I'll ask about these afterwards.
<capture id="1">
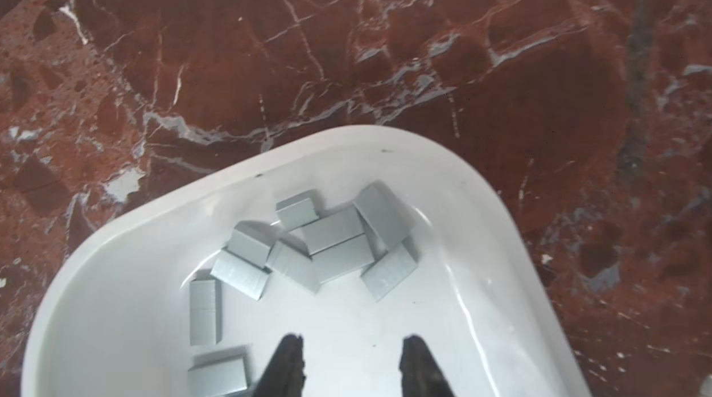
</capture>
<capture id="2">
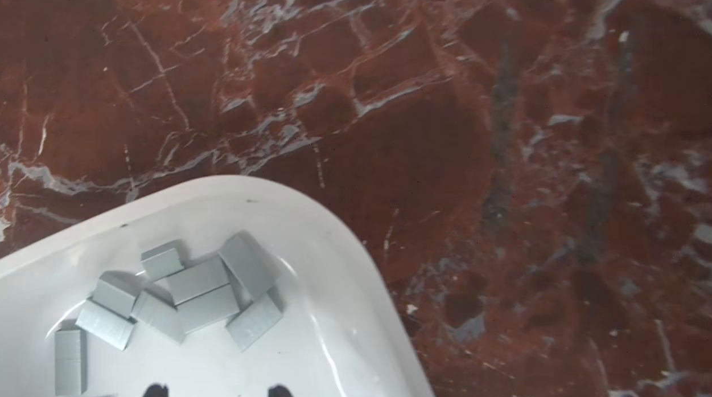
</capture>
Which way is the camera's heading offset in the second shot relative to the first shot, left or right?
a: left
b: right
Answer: b: right
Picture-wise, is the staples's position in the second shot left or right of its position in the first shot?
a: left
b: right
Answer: a: left
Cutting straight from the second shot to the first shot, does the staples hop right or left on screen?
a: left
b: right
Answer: b: right
